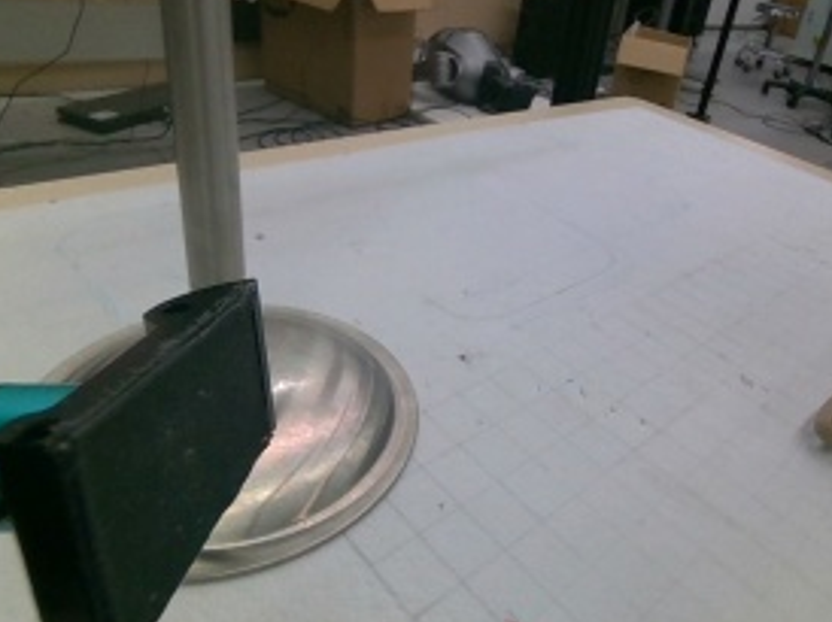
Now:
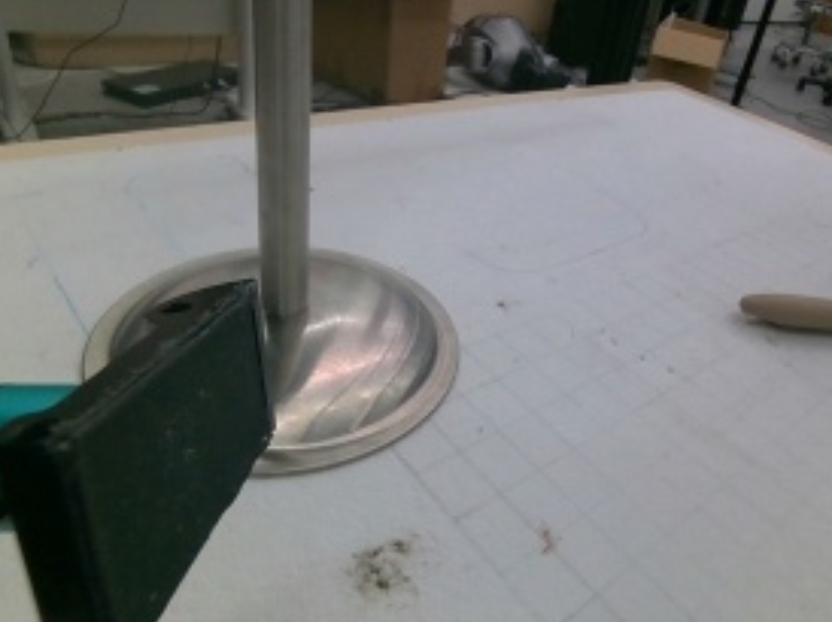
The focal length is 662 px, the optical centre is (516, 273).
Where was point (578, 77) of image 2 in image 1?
[545, 88]
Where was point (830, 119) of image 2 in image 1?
[796, 122]
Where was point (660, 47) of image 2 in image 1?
[625, 56]
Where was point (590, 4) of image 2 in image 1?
[554, 15]
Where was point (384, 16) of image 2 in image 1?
[346, 34]
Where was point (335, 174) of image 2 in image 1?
[287, 218]
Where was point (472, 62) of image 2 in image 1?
[438, 77]
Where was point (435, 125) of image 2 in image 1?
[394, 158]
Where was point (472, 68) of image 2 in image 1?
[438, 83]
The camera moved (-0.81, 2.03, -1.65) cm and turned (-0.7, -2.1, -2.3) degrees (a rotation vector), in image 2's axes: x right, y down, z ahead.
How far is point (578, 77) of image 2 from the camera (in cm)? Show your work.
Same point in image 1: (545, 88)
Lens distortion: small
Corrected for the turn = (545, 88) rotated by (0.7, 2.1, 2.3) degrees = (577, 81)
Parallax in y = 81 − 77 = 4 px, too small to triangulate
Depth by eye ≈ 258.2 cm
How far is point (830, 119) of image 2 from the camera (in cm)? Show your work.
Same point in image 1: (796, 122)
Lens distortion: small
Corrected for the turn = (796, 122) rotated by (0.7, 2.1, 2.3) degrees = (832, 123)
Parallax in y = 123 − 119 = 4 px, too small to triangulate
Depth by eye ≈ 332.1 cm
